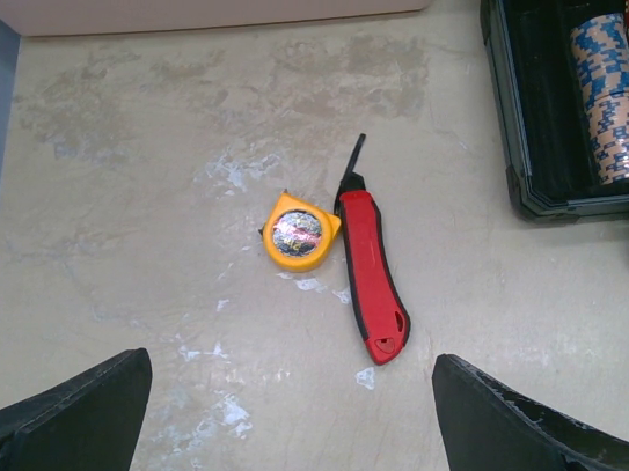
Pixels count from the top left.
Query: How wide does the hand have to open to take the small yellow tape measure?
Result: 5.4 centimeters
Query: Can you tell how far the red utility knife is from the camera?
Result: 38.7 centimeters
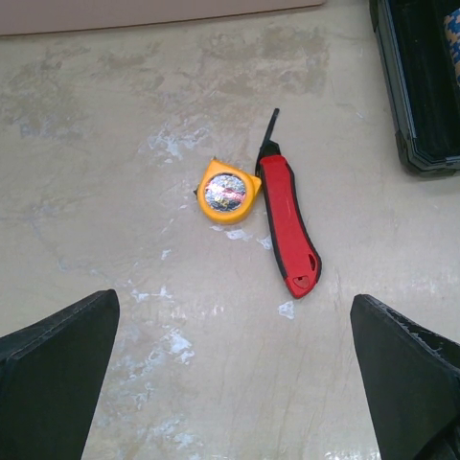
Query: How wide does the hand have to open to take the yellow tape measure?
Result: 5.5 centimeters
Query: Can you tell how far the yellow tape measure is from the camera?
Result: 40.7 centimeters
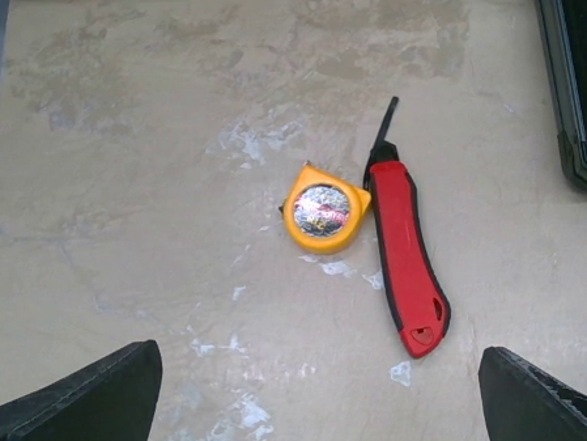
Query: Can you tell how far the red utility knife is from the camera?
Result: 38.8 centimeters
